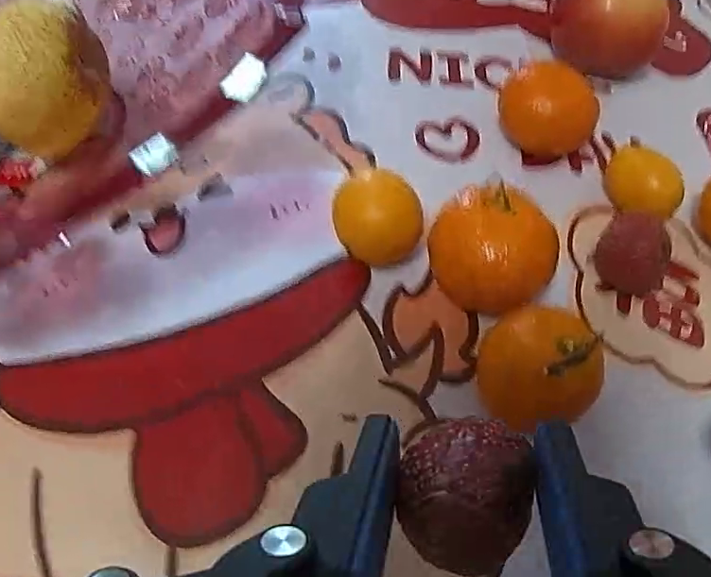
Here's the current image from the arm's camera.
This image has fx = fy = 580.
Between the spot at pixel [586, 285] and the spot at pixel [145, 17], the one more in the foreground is the spot at pixel [586, 285].
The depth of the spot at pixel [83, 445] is 0.171 m.
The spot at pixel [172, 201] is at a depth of 0.228 m.
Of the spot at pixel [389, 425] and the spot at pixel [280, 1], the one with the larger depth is the spot at pixel [280, 1].
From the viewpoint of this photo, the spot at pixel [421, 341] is 0.197 m away.
